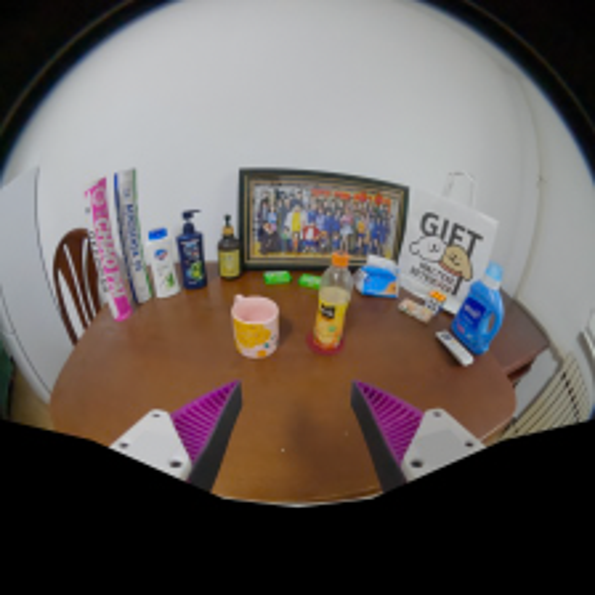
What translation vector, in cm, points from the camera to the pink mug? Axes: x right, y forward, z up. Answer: -7.8, 41.9, -5.3
